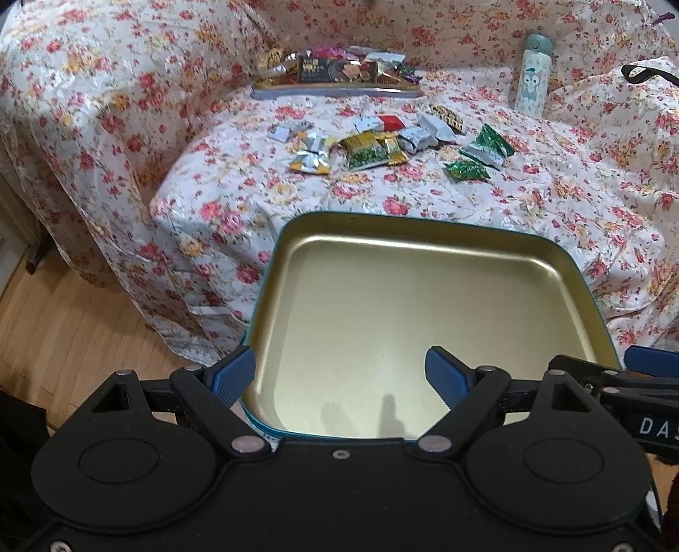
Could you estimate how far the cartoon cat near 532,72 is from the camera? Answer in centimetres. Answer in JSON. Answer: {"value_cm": 45.2}
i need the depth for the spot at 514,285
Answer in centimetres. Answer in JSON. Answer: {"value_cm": 28.9}
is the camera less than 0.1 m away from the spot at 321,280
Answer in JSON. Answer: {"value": false}
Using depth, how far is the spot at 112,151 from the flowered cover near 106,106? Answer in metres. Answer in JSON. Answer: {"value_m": 0.060}
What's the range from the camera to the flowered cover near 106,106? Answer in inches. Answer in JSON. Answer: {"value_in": 10.4}
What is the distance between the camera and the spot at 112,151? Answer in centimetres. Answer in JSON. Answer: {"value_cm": 29.4}
